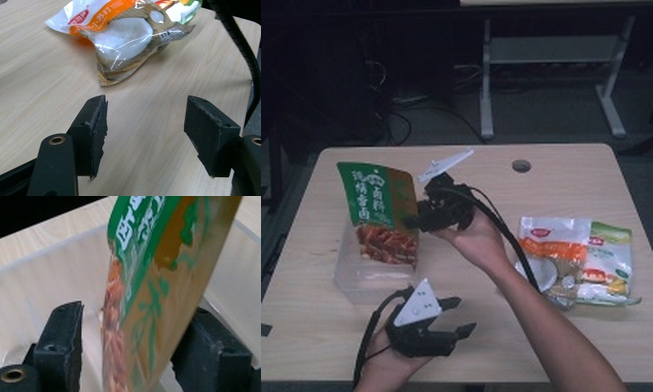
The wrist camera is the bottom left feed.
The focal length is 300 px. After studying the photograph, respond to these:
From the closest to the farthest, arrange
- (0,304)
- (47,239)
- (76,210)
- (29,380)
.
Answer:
(29,380)
(0,304)
(47,239)
(76,210)

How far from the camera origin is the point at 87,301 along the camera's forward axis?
292 millimetres

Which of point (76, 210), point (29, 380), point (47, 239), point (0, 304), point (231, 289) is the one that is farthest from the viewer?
point (76, 210)

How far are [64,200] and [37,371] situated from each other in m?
0.849

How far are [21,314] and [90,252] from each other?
0.084 metres

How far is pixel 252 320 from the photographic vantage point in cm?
25.6

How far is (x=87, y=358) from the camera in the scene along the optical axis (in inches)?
10.86

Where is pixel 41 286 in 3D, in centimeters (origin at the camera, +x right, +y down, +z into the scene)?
(-7.6, -0.7, 25.3)

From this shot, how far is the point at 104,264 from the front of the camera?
0.886ft

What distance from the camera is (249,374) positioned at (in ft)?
0.245

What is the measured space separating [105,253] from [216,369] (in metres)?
0.201

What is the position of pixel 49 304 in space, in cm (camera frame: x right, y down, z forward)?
(-7.5, 1.0, 27.0)

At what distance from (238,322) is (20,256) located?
26.4 cm

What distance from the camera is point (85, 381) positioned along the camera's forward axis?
26.3 cm

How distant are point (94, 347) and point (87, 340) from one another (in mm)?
11

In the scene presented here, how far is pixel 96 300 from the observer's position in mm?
295

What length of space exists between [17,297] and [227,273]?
0.182m

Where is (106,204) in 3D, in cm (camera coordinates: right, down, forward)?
(-3.3, -12.2, 41.6)

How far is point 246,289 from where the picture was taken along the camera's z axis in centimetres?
25.2

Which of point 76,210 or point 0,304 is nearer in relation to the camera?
point 0,304

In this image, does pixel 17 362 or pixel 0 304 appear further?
pixel 17 362

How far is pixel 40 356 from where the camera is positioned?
0.229 feet

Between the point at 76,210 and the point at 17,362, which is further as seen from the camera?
the point at 76,210
